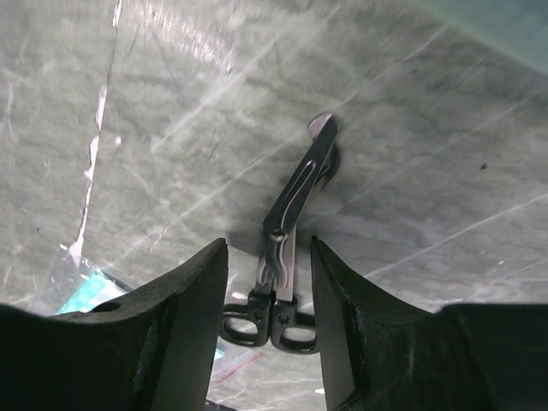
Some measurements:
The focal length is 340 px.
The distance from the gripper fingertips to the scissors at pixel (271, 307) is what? 4.4 cm.
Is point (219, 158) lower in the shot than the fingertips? No.
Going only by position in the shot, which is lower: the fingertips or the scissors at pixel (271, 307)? The scissors at pixel (271, 307).
